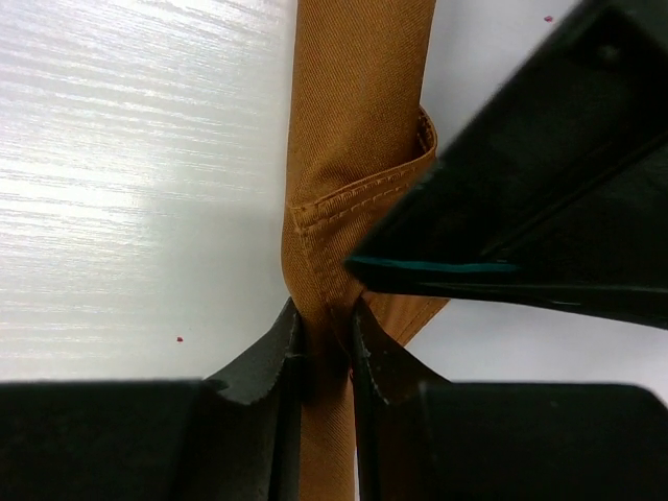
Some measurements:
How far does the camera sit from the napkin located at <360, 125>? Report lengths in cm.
11.5cm
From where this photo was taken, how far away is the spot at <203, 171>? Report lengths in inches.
5.2in
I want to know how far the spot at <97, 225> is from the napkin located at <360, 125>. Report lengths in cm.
8.7cm
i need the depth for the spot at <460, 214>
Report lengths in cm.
9.3cm
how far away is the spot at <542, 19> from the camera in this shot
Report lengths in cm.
14.8cm
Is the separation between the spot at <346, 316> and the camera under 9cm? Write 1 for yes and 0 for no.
0
